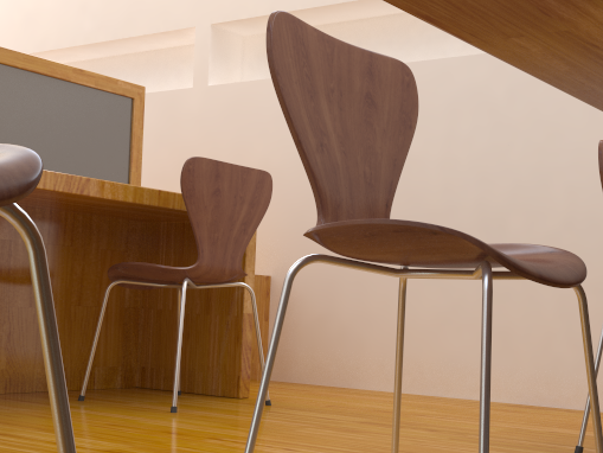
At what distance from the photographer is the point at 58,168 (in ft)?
10.9

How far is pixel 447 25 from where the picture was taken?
1.00m

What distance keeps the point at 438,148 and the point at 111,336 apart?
1332mm

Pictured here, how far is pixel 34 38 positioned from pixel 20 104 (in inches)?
81.5

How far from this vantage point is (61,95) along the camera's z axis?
3339 mm

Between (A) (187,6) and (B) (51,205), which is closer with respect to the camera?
(B) (51,205)

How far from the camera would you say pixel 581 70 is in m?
1.15

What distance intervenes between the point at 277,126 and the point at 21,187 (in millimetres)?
3586

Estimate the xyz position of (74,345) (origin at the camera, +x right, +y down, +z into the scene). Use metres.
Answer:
(-0.72, 0.38, 3.30)

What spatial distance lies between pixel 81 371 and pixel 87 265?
0.34 meters

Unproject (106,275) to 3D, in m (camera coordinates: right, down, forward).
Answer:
(-0.63, 0.16, 3.41)

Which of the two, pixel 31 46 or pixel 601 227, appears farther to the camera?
pixel 31 46

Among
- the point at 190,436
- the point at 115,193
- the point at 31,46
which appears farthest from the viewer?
the point at 31,46

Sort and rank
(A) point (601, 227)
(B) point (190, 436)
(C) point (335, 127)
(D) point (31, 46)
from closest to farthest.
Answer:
1. (C) point (335, 127)
2. (B) point (190, 436)
3. (A) point (601, 227)
4. (D) point (31, 46)

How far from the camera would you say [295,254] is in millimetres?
4123

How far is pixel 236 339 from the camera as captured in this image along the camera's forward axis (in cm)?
328

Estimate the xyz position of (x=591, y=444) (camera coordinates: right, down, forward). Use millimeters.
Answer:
(686, 513, 2448)

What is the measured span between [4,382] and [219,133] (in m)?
1.67

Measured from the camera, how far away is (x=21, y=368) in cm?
313

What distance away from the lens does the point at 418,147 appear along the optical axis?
3.84 meters

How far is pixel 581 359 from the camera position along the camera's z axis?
3404 millimetres

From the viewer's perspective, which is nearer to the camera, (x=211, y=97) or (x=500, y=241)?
(x=500, y=241)

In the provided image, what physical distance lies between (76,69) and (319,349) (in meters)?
1.40
